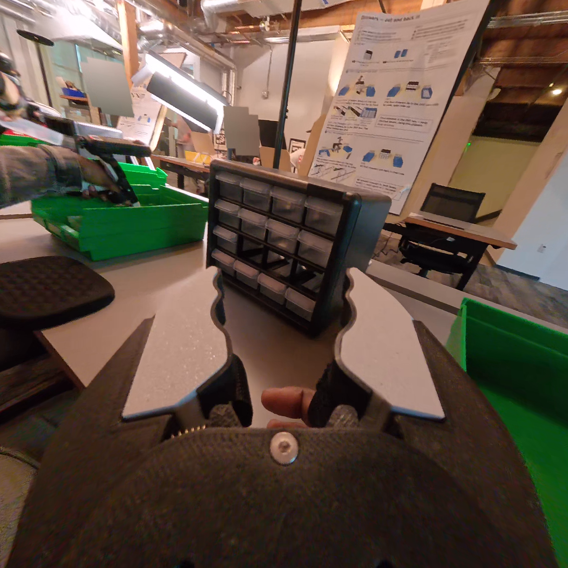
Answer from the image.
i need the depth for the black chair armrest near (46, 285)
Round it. 34cm or so.
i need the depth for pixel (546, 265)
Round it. 350cm or so.
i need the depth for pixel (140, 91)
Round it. 112cm or so.
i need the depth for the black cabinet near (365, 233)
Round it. 34cm or so.
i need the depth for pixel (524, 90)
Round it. 493cm or so.
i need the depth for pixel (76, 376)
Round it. 25cm or so.
